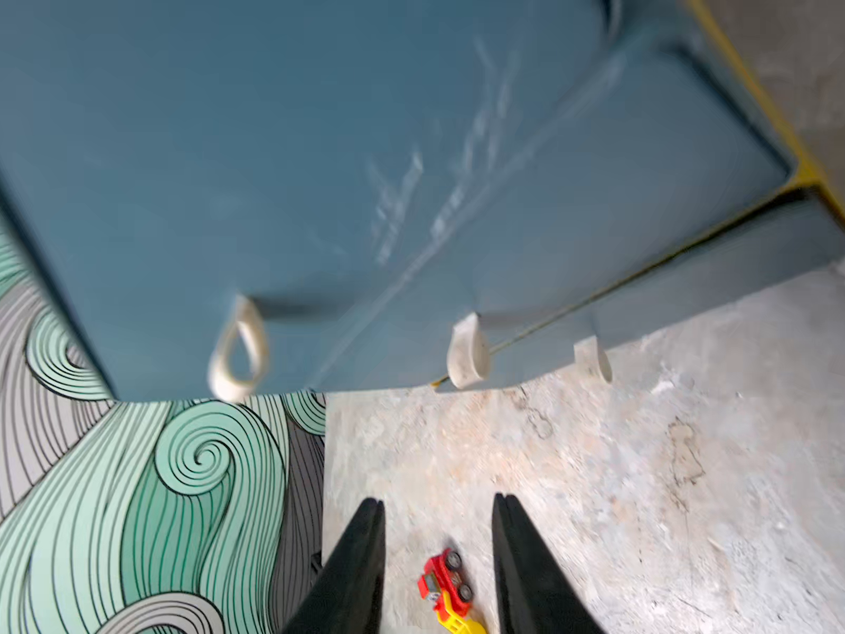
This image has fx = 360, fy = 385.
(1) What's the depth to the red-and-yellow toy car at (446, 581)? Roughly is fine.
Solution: Roughly 28 centimeters.
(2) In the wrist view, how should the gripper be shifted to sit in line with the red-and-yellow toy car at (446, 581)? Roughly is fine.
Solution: Right by 1 centimeter, down by 22 centimeters.
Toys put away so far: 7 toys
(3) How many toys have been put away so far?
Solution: So far, 7 toys have been put away.
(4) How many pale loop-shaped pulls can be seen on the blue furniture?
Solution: There are three pale loop-shaped pulls.
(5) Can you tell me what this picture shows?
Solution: A two-fingered black gripper hovers near scuffed blue furniture with pale loop-shaped pulls, with a small red and yellow toy and a green swirl-patterned surface also in view.
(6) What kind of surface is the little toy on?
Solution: A mottled grey and beige, stone-like surface.
